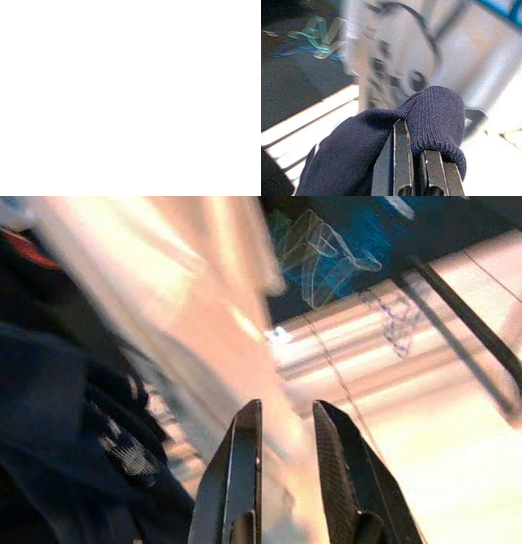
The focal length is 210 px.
So how far away from us is the dark navy knit garment at pixel (x=366, y=162) in this picture?
Answer:
10.2 cm
So how far away from us is the point at (x=417, y=21) in this picture?
Answer:
32.5 cm
So how far away from us is the point at (x=417, y=69) in this picture?
Answer:
36.8 cm
So how far away from us is the point at (x=439, y=44) in this picture?
Answer:
30.6 cm
So how far away from us is the point at (x=371, y=41) in this picture?
Answer:
45.2 cm
So how far away from us is the point at (x=426, y=33) in this picture?
Answer:
32.0 cm
